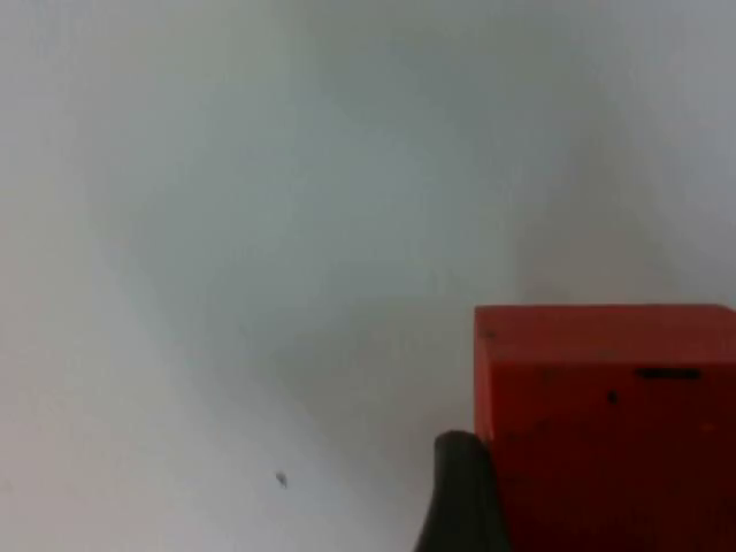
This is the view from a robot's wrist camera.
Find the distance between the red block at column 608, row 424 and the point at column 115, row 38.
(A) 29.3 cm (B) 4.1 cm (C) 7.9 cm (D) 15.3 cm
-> D
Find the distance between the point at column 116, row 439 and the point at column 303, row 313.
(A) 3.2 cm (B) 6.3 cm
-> B
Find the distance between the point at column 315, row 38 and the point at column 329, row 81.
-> 1.1 cm
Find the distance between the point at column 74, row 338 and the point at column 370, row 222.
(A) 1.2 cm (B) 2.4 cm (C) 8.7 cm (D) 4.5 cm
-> C
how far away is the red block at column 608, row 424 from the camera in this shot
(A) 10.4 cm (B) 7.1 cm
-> A
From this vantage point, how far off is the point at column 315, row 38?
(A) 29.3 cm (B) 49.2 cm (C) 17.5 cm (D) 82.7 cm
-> C
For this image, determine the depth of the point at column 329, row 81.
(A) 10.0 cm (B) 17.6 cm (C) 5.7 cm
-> B
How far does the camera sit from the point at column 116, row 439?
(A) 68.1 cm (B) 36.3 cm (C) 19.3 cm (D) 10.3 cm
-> C
